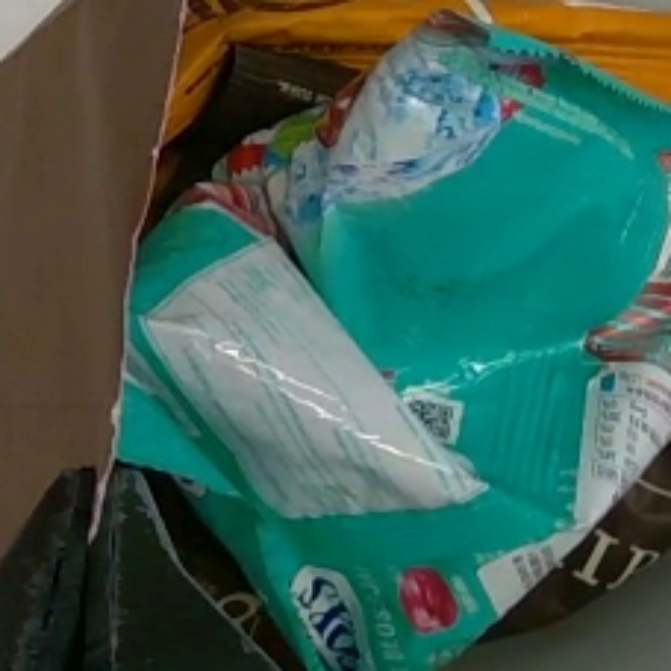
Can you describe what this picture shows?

A crumpled teal packet with white printed panels lies among brown and orange packaging, with dark gripper parts at the lower left.

depth from camera for the teal packet located at (x=504, y=283)
(Unit: centimetres)

around 20.9 cm

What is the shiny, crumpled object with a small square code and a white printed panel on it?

A teal plastic packet

The teal packet located at (x=504, y=283) width, in centimetres?

around 11.8 cm

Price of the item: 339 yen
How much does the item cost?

339 yen

